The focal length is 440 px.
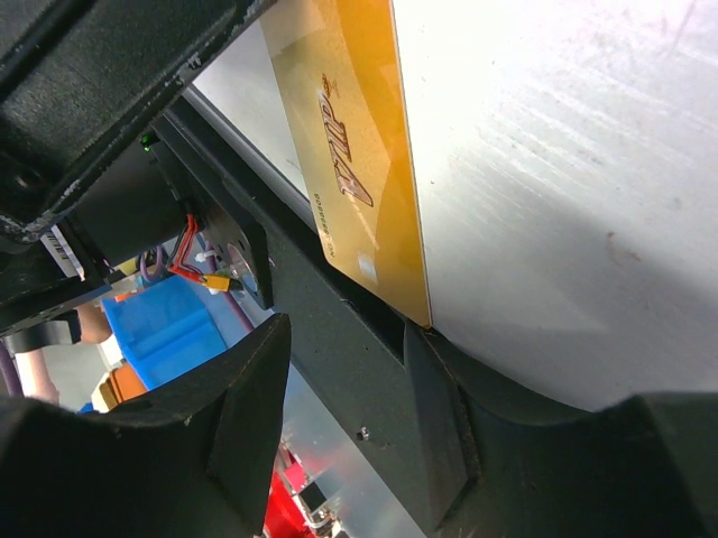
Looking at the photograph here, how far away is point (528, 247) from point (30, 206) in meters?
0.108

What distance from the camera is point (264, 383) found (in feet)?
0.343

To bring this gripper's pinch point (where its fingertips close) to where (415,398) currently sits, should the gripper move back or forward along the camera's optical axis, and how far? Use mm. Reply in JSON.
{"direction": "back", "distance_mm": 24}

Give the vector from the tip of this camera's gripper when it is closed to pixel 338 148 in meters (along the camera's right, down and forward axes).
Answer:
(-0.002, -0.051, -0.030)

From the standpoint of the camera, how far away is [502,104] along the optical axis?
70 mm

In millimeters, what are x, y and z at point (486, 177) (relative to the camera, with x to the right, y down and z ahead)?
(24, -17, 81)

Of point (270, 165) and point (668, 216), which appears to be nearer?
point (668, 216)

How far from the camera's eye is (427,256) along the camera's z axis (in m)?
0.110

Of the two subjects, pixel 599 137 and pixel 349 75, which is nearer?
pixel 599 137

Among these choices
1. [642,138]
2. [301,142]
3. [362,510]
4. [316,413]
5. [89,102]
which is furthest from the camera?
[362,510]

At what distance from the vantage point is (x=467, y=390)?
82mm

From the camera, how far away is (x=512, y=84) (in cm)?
6.7

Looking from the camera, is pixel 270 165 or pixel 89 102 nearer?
pixel 89 102

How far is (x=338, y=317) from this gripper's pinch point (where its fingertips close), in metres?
0.037

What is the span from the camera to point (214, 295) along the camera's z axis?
47.9 centimetres

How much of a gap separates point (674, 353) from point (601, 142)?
0.113 ft

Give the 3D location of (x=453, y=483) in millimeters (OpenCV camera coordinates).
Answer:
(18, 39, 80)

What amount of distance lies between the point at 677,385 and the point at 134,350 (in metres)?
0.587

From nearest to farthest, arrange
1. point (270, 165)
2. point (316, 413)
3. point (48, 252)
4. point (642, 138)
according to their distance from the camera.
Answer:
point (642, 138) < point (270, 165) < point (48, 252) < point (316, 413)

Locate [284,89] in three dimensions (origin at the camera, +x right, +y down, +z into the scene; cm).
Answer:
(-2.1, -5.1, 12.6)

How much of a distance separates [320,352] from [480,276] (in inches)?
5.94

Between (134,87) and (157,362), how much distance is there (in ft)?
1.751

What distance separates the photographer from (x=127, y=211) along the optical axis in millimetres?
244

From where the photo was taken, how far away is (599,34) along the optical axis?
54 mm

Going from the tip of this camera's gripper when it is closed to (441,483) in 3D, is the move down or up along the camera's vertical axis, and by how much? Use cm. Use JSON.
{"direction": "down", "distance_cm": 2.7}

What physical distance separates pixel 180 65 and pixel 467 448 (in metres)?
0.097

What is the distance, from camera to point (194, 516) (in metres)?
0.066
